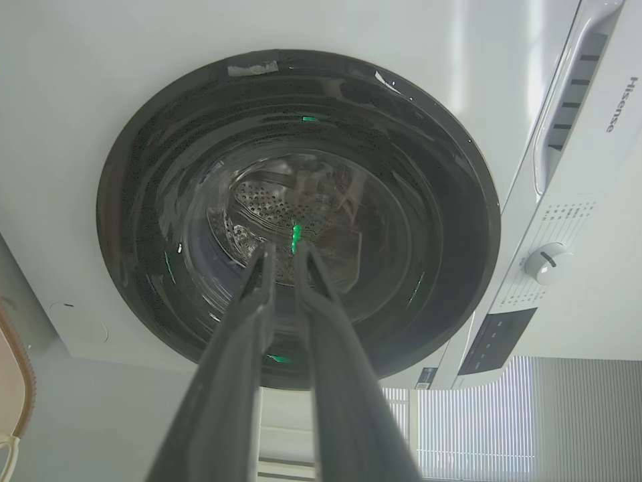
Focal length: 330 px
<question>Could you estimate how far the surface at 579,24 is from the camera?</question>
<answer>12.3 inches.</answer>
<question>depth check: the surface at 570,96 beyond the surface at 54,328? (Y/N)</question>
<answer>N.</answer>
<question>quick q: the surface at 46,300 under 10 inches from the cam? (Y/N)</question>
<answer>N.</answer>
<question>Let me know the depth of the surface at 67,388.</question>
<answer>24.1 inches.</answer>
